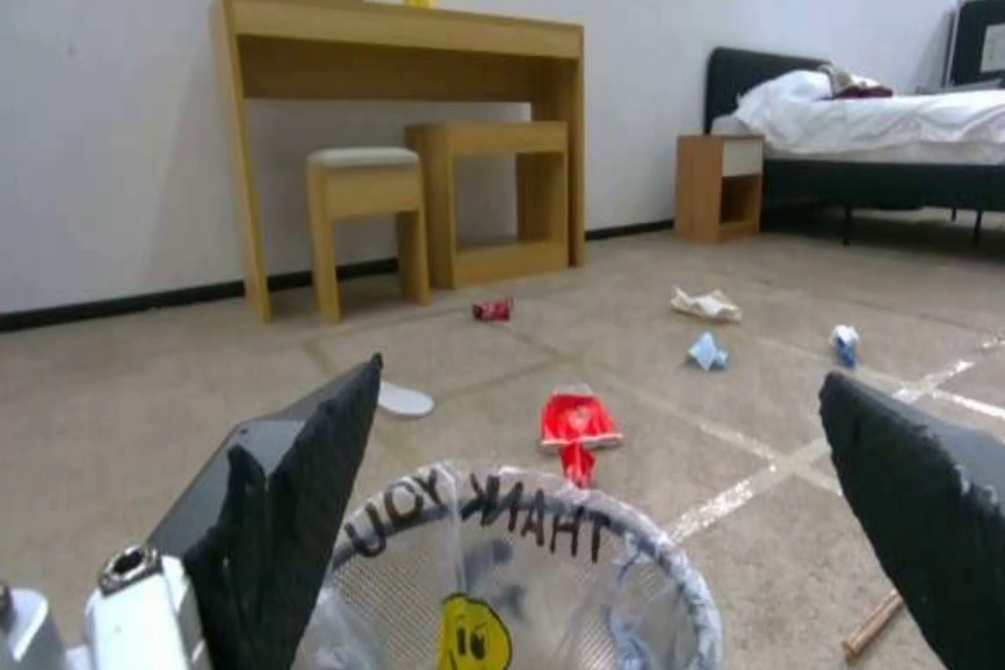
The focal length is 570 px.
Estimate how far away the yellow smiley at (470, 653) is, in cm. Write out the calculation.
True span ≈ 5.1 cm
Opposite edges: (440, 651), (511, 656)
Span in the image = √((511 − 440)² + (656 − 651)²) = 71 px
Depth = focal length × true span / span in the image = 570 × 5.1 / 71 = 40.9 cm
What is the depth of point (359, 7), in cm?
191.7
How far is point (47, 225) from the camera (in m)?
1.862
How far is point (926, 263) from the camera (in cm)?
253.7
